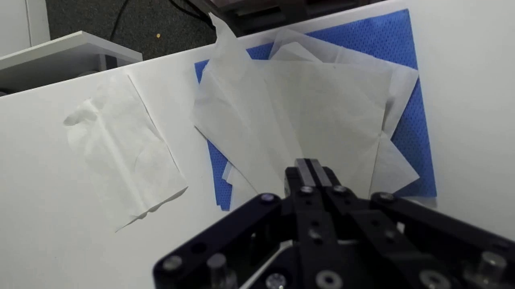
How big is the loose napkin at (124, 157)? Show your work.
Actual span ≈ 20.1 cm
Endpoints: (91, 97), (153, 211)
Span in pixels = √((153 − 91)² + (211 − 97)²) = 130 px
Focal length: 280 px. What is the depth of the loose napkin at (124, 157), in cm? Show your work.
Distance = focal length × actual span ÷ span in pixels = 280 × 20.1 ÷ 130 = 43.3 cm
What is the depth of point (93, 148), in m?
0.425
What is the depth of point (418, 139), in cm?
28.0
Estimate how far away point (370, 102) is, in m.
0.288
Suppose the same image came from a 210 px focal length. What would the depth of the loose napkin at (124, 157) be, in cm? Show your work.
Distance = focal length × actual span ÷ span in pixels = 210 × 20.1 ÷ 130 = 32.5 cm
